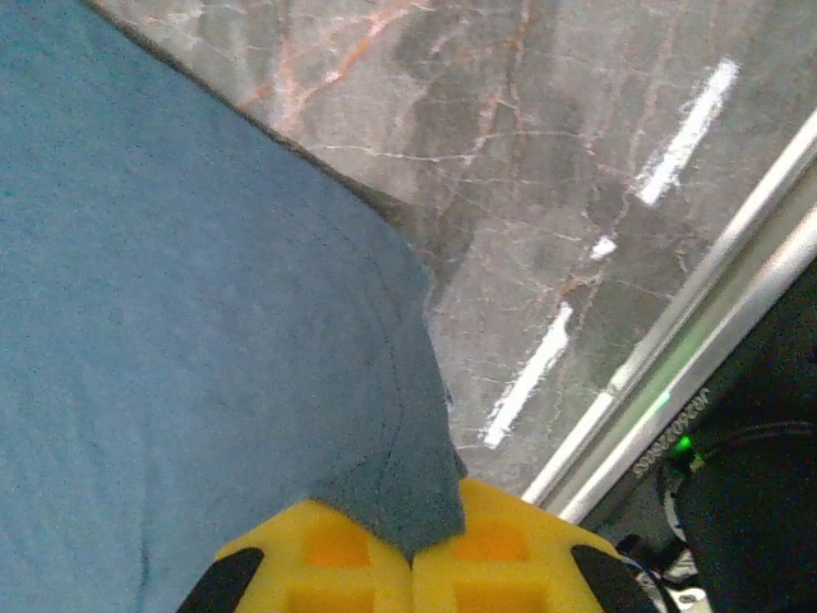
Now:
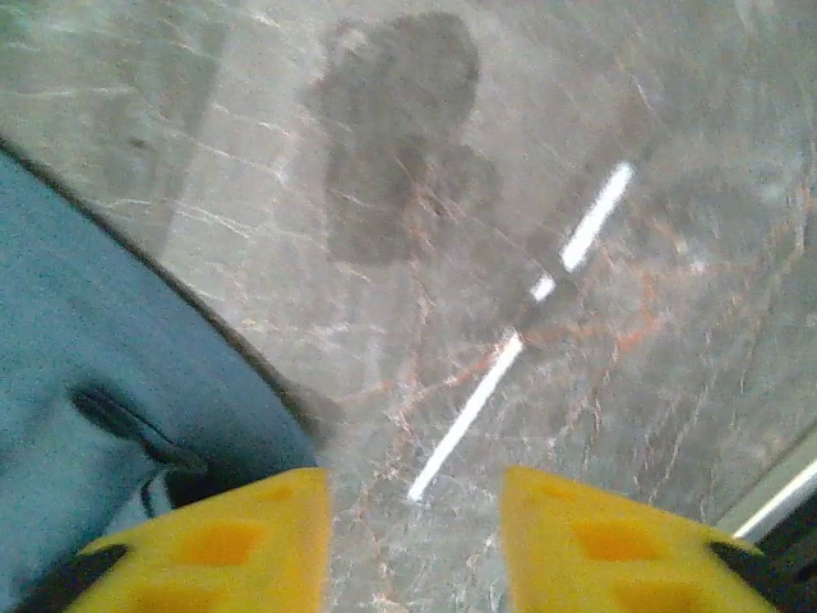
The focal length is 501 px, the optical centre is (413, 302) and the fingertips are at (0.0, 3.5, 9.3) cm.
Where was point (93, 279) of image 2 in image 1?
out of view
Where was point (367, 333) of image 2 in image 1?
[225, 18]
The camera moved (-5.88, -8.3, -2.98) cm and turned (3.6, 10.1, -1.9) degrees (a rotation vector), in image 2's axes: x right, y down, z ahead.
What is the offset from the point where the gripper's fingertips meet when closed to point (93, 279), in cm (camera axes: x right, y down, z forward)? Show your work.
Match in image 1: out of view, so can't triangulate
Depth ≈ 15.2 cm
Right of the camera = (x - centre x) × depth / focal length = (93 - 413) × 15.2 / 501 = -9.7 cm
Down from the camera = (y - centre y) × depth / focal length = (279 - 302) × 15.2 / 501 = -0.7 cm
Offset = (right, down, depth) - fingertips = (-9.7, -0.7, 15.2) - (0.0, 3.5, 9.3) = (-9.7, -4.2, 5.9) cm
Is that point where the fingertips would close? no
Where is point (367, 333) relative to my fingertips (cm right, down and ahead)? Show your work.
Match in image 1: (225, 18)
Lens distortion: small
Corrected for the turn = (225, 18) rotated by (-3.6, -10.1, 1.9) degrees = (135, 29)
Disparity in y = 29 - 333 = -304 px
Pixels from centre = 29 - 302 = -273 px
Depth = (focal length × move down - pixels from centre × move ahead) / disparity = (501 × (-8.3) - (-273) × (-2.98)) / (-304) = (-4158.3 - 813.54) / (-304) = -4971.84 / (-304) = 16.4 cm
Right of the camera = (x - centre x) × depth / focal length = (367 - 413) × 16.4 / 501 = -1.5 cm
Down from the camera = (y - centre y) × depth / focal length = (333 - 302) × 16.4 / 501 = 1.0 cm
Offset = (right, down, depth) - fingertips = (-1.5, 1.0, 16.4) - (0.0, 3.5, 9.3) = (-1.5, -2.5, 7.1) cm
Is that point where the fingertips would close? no
